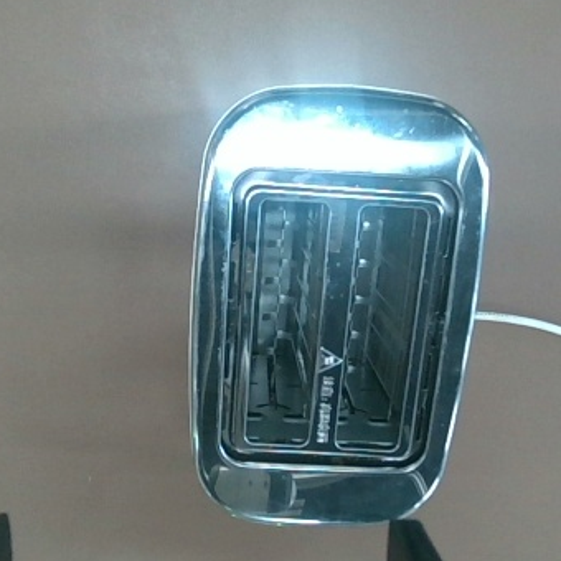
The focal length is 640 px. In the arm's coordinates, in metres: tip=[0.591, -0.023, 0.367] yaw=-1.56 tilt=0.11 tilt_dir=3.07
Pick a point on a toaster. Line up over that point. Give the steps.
Toaster: pixel (335, 324)
Spot straight below the gripper: (227, 334)
Gap right in the image ≈ 0.059 m
Gap up in the image ≈ 0.004 m
Image right, in the arm's axes = (cos(yaw), sin(yaw)) = (cos(-1.56), sin(-1.56)) = (0.011, -1.000)
Image up, in the arm's axes = (-sin(yaw), cos(yaw)) = (1.000, 0.011)
Move = gap right × image right + gap up × image up = 0.059 × (0.011, -1.000) + 0.004 × (1.000, 0.011) = (0.005, -0.059) m
Target = tip + move = (0.591, -0.023) + (0.005, -0.059) = (0.596, -0.082) m
Distance to move = √(0.005² + (-0.059)²) = 0.059 m
Lined up before moving (within 0.02 m)? 0.059 ≥ 0.02, so no
